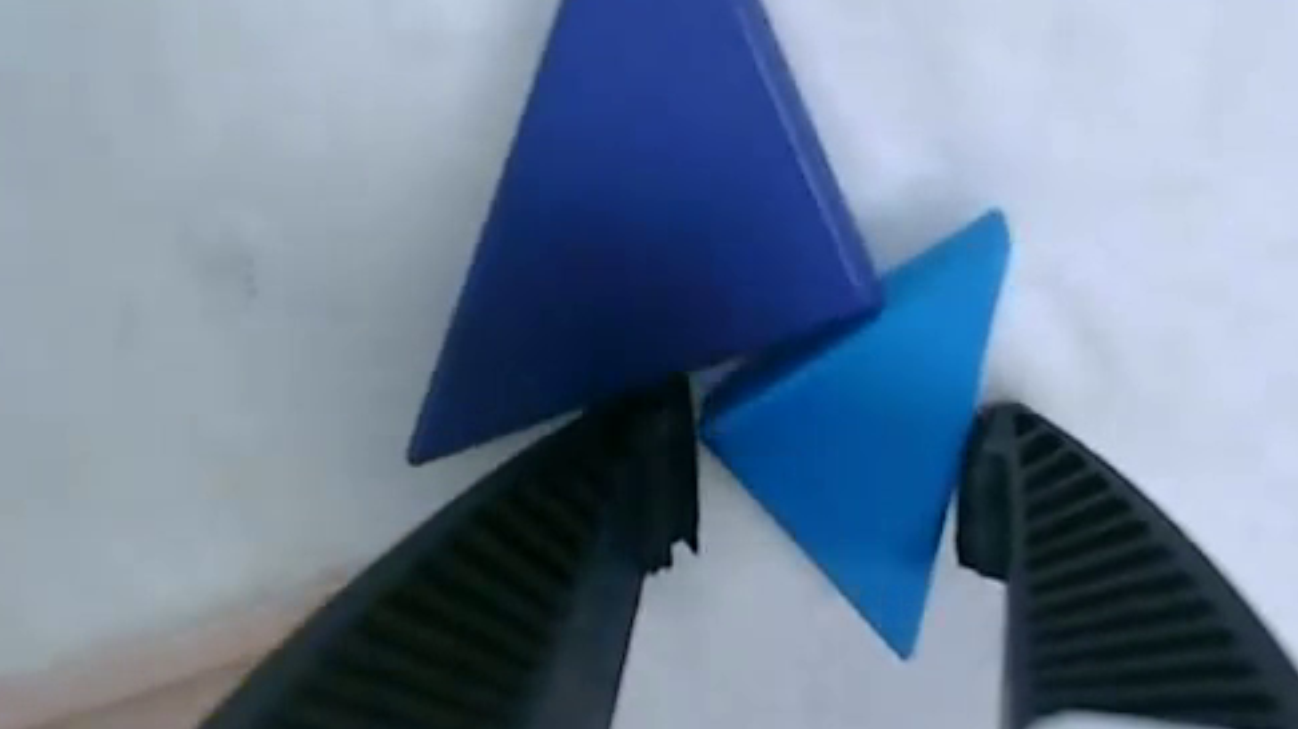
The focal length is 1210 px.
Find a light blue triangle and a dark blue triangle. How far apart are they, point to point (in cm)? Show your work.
Light blue triangle: pixel (874, 407), depth ≈ 11.8 cm
Dark blue triangle: pixel (658, 150), depth ≈ 11.2 cm
Offset in the image plane ≈ 3.2 cm
Depth offset = 11.8 - 11.2 = 0.6 cm
Total distance = √(offset in the image plane² + depth offset²) = √(3.2² + 0.6²) = 3.3 cm
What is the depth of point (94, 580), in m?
0.144
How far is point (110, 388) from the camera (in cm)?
13.3
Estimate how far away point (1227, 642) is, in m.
0.090
